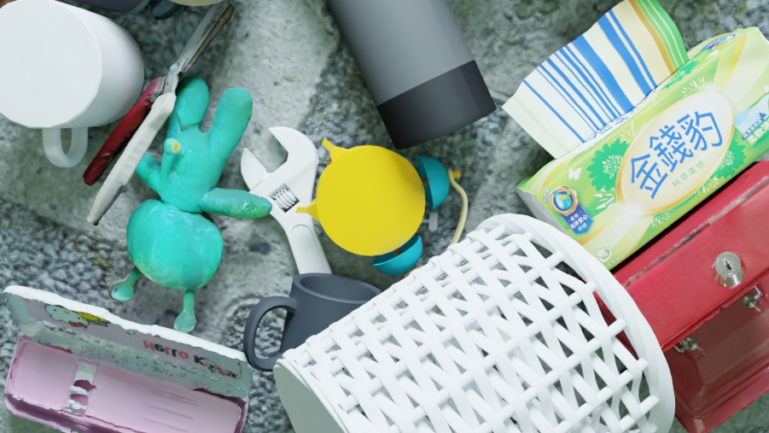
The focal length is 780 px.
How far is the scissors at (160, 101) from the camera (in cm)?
60.0
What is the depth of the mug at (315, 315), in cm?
59.6
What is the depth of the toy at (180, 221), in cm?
61.0
